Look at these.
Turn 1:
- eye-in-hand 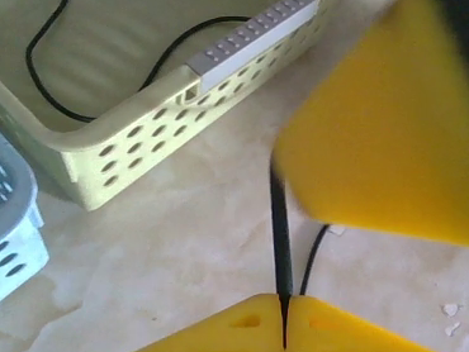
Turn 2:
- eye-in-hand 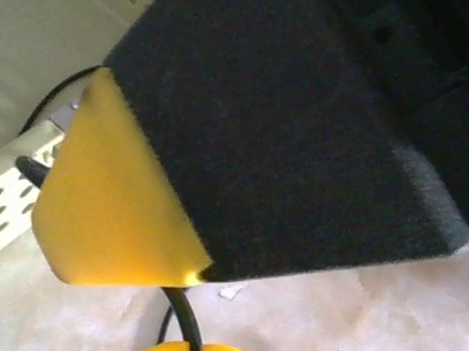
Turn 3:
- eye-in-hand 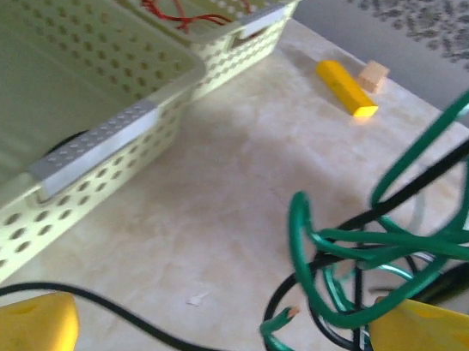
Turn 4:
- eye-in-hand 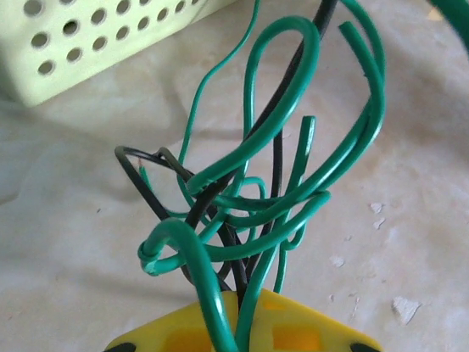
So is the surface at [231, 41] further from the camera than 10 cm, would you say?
yep
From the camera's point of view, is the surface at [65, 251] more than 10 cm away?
yep
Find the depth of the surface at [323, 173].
Somewhere near 7.8 cm.
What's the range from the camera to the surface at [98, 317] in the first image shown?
I'd estimate 24.1 cm.
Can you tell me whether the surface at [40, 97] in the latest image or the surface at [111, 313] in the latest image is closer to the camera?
The surface at [111, 313] in the latest image is closest.
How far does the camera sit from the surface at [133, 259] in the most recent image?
Somewhere near 14.4 cm.
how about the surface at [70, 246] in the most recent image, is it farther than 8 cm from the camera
yep
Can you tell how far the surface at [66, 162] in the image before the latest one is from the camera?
15.2 cm.
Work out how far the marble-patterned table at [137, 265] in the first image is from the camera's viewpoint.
The camera is 25.4 cm from the marble-patterned table at [137, 265] in the first image.
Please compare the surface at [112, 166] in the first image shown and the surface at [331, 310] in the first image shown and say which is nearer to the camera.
The closer one is the surface at [331, 310] in the first image shown.
